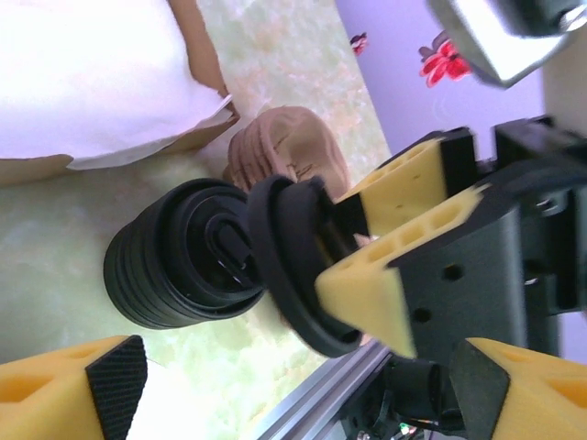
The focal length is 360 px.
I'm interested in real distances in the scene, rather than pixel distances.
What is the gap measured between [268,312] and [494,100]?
516mm

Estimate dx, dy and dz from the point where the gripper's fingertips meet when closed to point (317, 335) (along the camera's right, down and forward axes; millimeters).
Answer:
(8, 14, 42)

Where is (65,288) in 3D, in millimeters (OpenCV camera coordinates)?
(-149, 45, 234)

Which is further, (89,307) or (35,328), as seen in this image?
(89,307)

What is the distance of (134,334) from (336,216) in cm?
17.5

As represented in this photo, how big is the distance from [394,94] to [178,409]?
63.0cm

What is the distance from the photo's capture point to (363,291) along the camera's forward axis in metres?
0.117

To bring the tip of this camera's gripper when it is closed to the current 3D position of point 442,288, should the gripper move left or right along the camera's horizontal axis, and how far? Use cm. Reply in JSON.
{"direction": "right", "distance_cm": 4.2}

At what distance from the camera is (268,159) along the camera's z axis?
0.923ft

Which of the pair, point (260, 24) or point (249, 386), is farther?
point (260, 24)

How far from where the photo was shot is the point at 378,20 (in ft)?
2.214

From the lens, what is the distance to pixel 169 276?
19.8 centimetres

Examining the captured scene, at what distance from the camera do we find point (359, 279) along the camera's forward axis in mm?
117

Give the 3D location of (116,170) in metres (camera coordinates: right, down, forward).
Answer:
(-0.138, -0.039, 0.279)

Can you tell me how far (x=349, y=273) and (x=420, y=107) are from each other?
24.51 inches

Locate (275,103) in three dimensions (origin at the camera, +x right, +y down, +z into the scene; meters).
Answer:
(-0.022, -0.144, 0.445)

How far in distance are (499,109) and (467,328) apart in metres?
0.598

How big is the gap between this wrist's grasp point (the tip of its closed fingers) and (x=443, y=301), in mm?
45

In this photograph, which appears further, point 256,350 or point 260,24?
point 260,24

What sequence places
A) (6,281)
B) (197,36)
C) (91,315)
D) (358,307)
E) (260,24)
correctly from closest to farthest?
1. (358,307)
2. (6,281)
3. (91,315)
4. (197,36)
5. (260,24)

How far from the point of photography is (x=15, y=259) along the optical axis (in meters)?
0.219

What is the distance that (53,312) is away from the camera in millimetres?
226

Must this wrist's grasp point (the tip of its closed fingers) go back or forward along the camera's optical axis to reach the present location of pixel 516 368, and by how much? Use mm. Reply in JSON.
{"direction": "back", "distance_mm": 23}

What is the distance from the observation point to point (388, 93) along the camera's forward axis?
69.1 cm

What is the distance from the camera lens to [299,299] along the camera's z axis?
133 millimetres

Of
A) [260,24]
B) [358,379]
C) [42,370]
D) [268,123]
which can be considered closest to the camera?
[42,370]

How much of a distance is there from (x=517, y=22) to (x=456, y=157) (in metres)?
0.076
